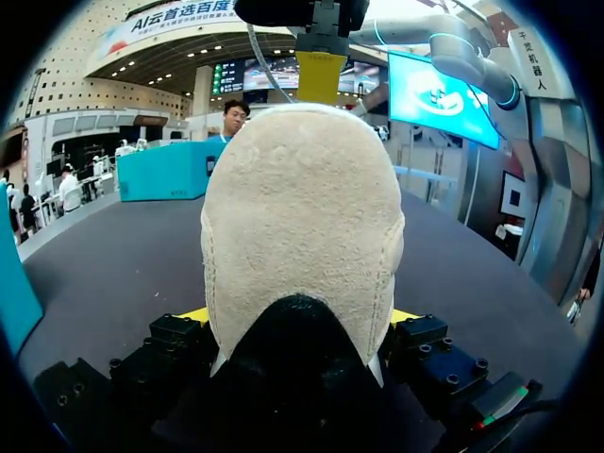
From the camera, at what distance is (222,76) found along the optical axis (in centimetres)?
496.0

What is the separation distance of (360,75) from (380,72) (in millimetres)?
672

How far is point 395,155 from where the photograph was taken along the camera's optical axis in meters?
4.536

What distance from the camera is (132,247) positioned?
0.200 m

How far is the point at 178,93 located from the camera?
521.2cm

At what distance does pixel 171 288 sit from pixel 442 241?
0.366 metres

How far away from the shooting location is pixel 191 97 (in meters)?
5.550

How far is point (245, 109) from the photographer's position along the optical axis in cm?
123.6

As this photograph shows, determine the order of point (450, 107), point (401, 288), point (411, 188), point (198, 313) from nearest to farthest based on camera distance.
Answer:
1. point (198, 313)
2. point (401, 288)
3. point (450, 107)
4. point (411, 188)

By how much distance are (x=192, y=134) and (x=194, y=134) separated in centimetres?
9.0

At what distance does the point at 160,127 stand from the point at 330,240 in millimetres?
7917

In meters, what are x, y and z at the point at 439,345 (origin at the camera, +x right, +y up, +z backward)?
(0.053, -0.043, -0.052)

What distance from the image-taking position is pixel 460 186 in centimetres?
140.3

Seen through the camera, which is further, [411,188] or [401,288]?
[411,188]

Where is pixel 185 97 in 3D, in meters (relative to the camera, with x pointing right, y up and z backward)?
(-4.441, 5.182, -5.498)

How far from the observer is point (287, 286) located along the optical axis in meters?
0.052

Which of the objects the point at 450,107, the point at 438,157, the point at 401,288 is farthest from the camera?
the point at 438,157

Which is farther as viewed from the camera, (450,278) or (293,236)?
(450,278)

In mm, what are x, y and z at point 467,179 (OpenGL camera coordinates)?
(1510, 464, -1283)

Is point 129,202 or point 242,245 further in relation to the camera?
point 129,202

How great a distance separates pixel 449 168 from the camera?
2555mm

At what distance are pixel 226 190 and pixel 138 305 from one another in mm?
152

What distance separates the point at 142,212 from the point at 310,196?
0.449m
